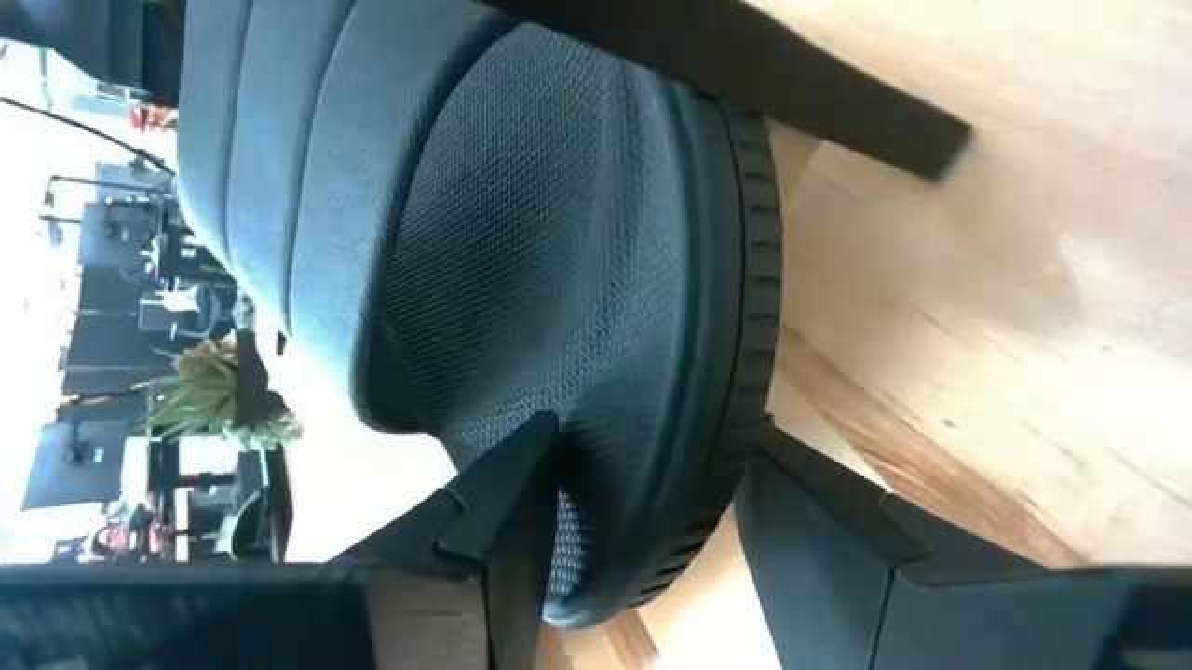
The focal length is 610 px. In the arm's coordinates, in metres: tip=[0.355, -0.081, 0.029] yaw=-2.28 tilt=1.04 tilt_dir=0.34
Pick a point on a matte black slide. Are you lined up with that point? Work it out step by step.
Matte black slide: pixel (542, 280)
Spot straight below the gripper: (655, 445)
Error right in the picture ≈ -0.005 m
Error up in the picture ≈ 0.029 m
Picture right, in the arm's axes = (cos(yaw), sin(yaw)) = (cos(-2.28), sin(-2.28)) = (-0.651, -0.759)
Picture up, in the arm's axes = (-sin(yaw), cos(yaw)) = (0.759, -0.651)
Move = error right × picture right + error up × picture up = -0.005 × (-0.651, -0.759) + 0.029 × (0.759, -0.651) = (0.025, -0.015) m
Goal = tip + move = (0.355, -0.081) + (0.025, -0.015) = (0.380, -0.096) m
Distance to move = √(0.025² + (-0.015)²) = 0.029 m
Lined up (within 0.02 m)? 0.029 ≥ 0.02, so no
